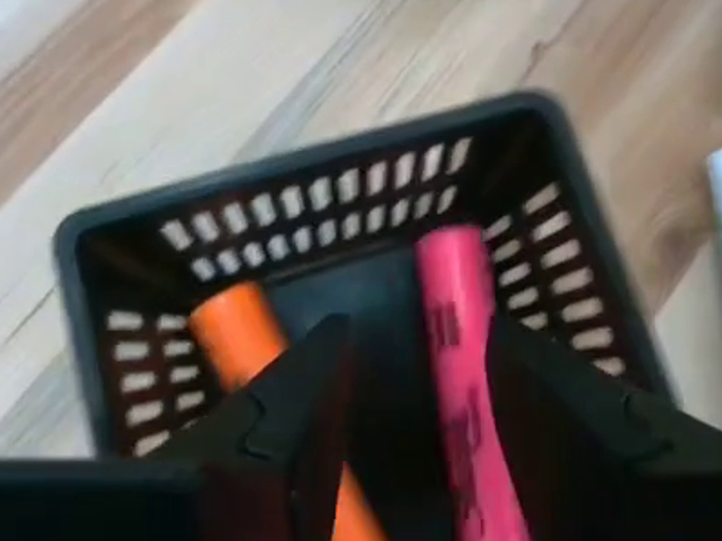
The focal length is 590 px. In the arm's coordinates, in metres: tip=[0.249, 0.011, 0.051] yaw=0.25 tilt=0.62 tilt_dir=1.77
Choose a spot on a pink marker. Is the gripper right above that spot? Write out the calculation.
Pink marker: at (459, 385)
Spot straight below the gripper: (397, 366)
Error right in the image ≈ 0.013 m
Error up in the image ≈ -0.007 m
Image right, in the arm's axes = (cos(yaw), sin(yaw)) = (cos(0.25), sin(0.25)) = (0.969, 0.247)
Image up, in the arm's axes = (-sin(yaw), cos(yaw)) = (-0.247, 0.969)
Move = error right × image right + error up × image up = 0.013 × (0.969, 0.247) + (-0.007) × (-0.247, 0.969) = (0.014, -0.004) m
Target = tip + move = (0.249, 0.011) + (0.014, -0.004) = (0.263, 0.007) m
Distance to move = √(0.014² + (-0.004)²) = 0.015 m
Lined up (within 0.02 m)? 0.015 < 0.02, so yes
